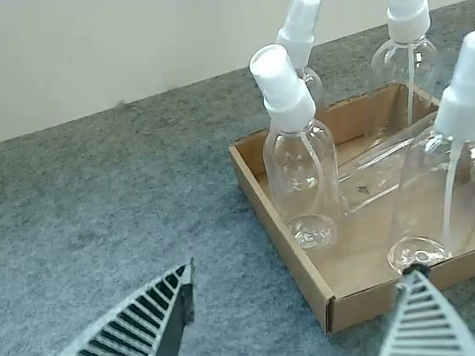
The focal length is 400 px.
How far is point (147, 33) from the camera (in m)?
0.42
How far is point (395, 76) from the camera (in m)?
0.26
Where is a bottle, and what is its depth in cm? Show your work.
Location: (299, 150)
Opposite edges: (263, 151), (333, 141)
Apparent size = sqrt((333 - 263)^2 + (151 - 141)^2) = 71 px
Real size: about 4.0 cm
Depth = focal length * real size / apparent size = 400 * 4.0 / 71 = 22.5 cm
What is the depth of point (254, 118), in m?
0.39
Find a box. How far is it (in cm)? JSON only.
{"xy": [360, 291], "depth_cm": 20.5}
